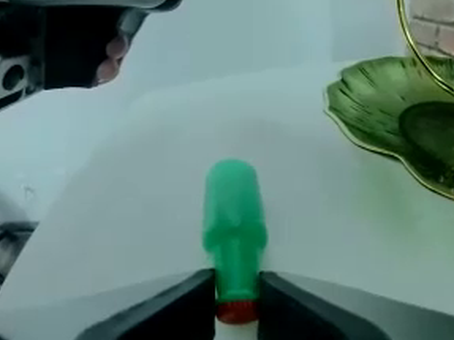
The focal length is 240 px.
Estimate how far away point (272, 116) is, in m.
0.27
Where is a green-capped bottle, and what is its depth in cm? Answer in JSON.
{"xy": [233, 215], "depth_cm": 12.4}
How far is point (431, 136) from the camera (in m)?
0.17
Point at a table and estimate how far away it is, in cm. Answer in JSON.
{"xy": [132, 166], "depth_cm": 23.8}
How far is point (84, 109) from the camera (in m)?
0.64
